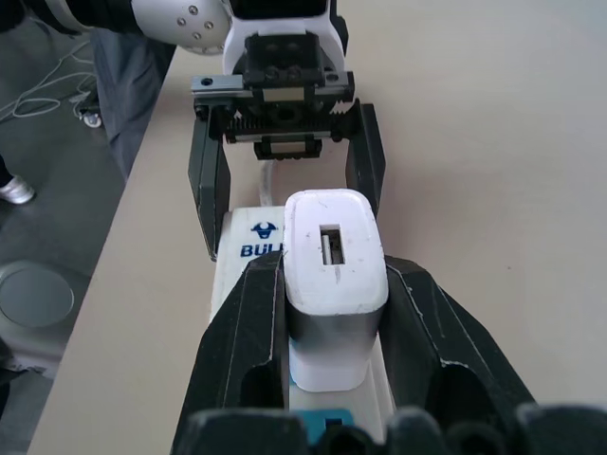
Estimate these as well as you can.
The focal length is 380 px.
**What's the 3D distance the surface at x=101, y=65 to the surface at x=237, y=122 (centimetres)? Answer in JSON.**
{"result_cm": 80.6}

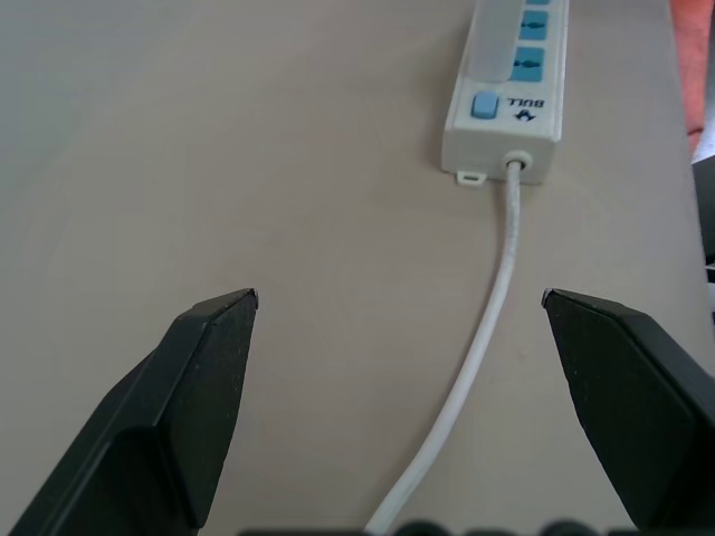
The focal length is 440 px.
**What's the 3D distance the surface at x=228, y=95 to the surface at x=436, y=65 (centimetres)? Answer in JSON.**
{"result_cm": 14.3}

